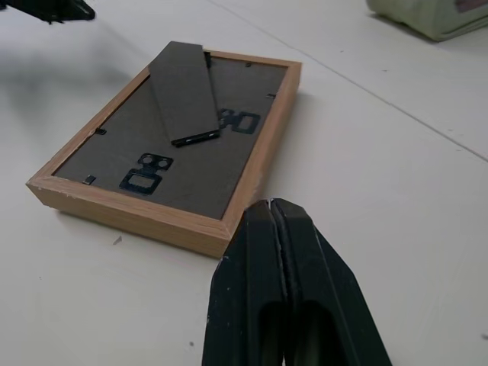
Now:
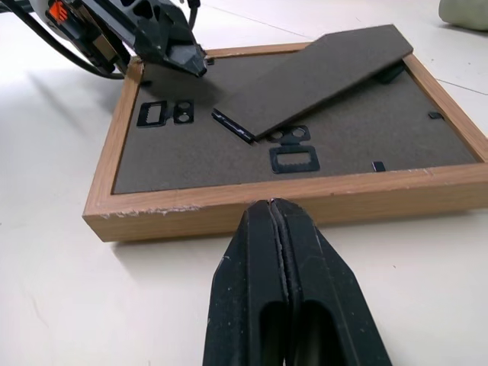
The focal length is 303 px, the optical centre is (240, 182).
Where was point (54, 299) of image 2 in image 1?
out of view
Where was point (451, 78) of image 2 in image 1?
[349, 67]
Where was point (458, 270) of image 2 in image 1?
hidden
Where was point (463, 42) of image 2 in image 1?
[379, 31]
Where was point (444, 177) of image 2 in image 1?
[258, 158]
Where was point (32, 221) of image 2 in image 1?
out of view
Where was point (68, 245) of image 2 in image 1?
out of view
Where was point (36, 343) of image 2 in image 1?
out of view
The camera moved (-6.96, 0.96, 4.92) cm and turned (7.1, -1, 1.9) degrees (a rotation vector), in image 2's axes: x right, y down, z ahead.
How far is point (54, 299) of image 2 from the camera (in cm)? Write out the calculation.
In image 1: out of view, so can't triangulate
Depth: about 12.2 cm
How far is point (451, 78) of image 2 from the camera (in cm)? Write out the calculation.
In image 1: (349, 67)
Lens distortion: small
Without the rotation = (349, 67) rotated by (-7.1, 1, -1.9) degrees = (348, 104)
Disparity in x = 348 - 451 = -103 px
Pixels from centre = 348 - 240 = 108 px
Depth = (focal length * move right - pixels from centre * move ahead) / disparity = (303 * (-6.96) - 108 * 4.92) / (-103) = (-2108.88 - 531.36) / (-103) = -2640.24 / (-103) = 25.6 cm
